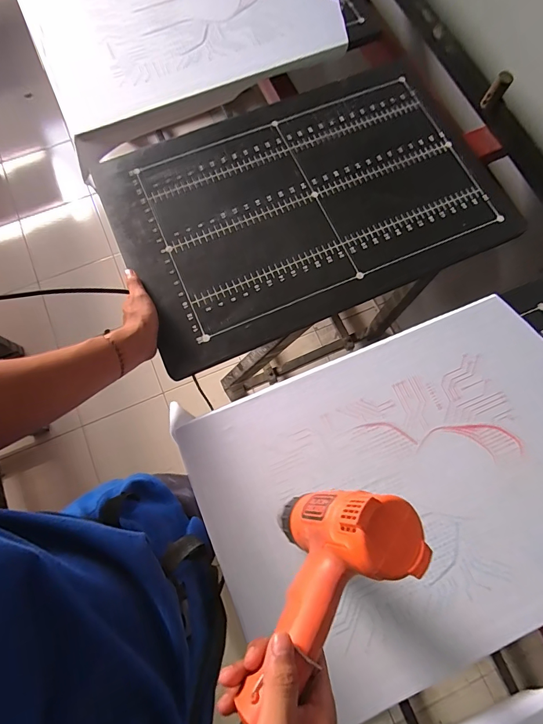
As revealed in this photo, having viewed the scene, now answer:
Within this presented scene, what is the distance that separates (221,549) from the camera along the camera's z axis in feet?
1.575

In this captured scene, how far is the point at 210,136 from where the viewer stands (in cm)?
63.2

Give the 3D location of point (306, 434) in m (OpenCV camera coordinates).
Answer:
(0.047, 0.099, 0.518)

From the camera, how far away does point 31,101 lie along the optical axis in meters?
2.050

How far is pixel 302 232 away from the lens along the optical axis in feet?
1.958

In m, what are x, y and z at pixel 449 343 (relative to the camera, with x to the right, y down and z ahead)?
(0.261, -0.028, 0.557)

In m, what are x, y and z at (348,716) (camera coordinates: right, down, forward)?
(0.090, 0.413, 0.444)

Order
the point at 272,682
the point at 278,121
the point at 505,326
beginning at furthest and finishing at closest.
the point at 278,121
the point at 505,326
the point at 272,682

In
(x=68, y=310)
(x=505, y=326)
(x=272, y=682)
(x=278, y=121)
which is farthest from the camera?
(x=68, y=310)

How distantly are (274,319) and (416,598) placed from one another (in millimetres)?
405

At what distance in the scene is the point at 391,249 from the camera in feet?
1.954

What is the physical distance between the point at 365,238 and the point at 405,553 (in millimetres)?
462

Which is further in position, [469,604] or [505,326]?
[505,326]

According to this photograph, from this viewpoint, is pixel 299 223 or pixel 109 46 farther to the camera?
pixel 109 46

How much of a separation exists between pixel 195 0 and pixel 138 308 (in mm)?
660

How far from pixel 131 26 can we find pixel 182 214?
16.98 inches

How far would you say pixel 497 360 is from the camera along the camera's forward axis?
550 mm

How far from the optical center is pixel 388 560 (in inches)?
10.95

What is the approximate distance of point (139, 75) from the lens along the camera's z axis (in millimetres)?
679

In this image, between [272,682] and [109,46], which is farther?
[109,46]

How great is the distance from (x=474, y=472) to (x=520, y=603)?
0.161m

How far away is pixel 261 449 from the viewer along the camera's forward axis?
1.682ft

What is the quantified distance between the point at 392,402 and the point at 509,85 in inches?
22.18
